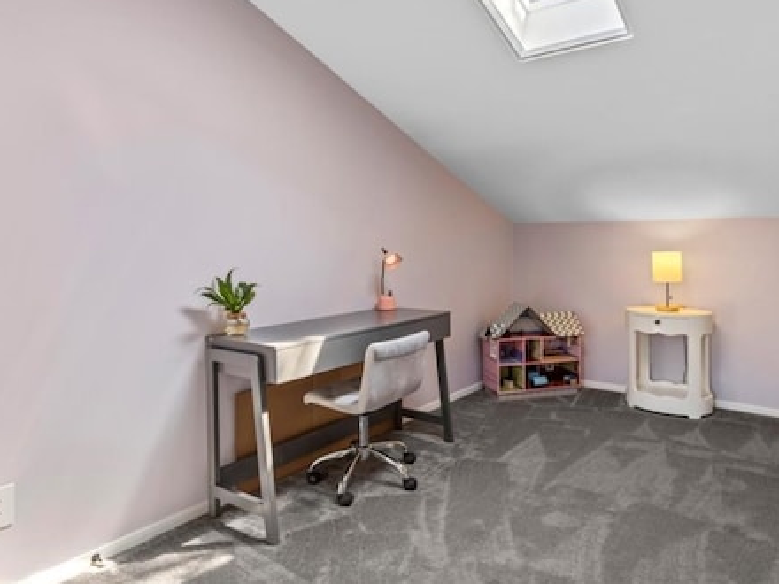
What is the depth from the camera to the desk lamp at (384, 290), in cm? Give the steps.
Opposite edges: (391, 250), (386, 311)
Real span parallel to the image plane ≈ 36.2 cm
Apparent span = sqrt((391 - 386)^2 + (311 - 250)^2) = 61 px
Focal length ≈ 570 px
Distance from the camera = focal length * real span / apparent span = 570 * 36.2 / 61 = 338.3 cm
